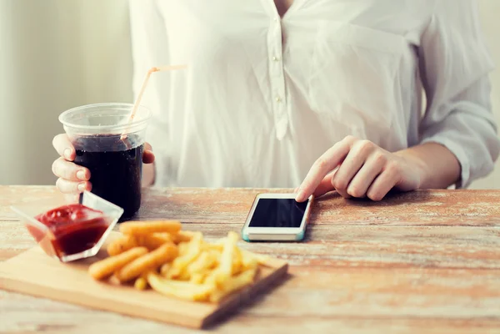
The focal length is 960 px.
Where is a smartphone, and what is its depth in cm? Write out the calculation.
Pixel: (277, 218)
Opposite edges: (243, 226), (310, 210)
Size in the image = √((310 - 243)² + (226 - 210)²) = 69 px
Actual size ≈ 6.5 cm
Depth = focal length × actual size / size in the image = 960 × 6.5 / 69 = 90.4 cm
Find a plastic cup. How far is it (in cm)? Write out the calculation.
Pixel: (110, 150)
Opposite edges: (93, 104), (132, 216)
Size in the image = √((132 - 93)² + (216 - 104)²) = 119 px
Actual size ≈ 11.4 cm
Depth = focal length × actual size / size in the image = 960 × 11.4 / 119 = 92.0 cm
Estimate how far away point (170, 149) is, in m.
1.235
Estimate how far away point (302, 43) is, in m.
1.118
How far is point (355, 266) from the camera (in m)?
0.814
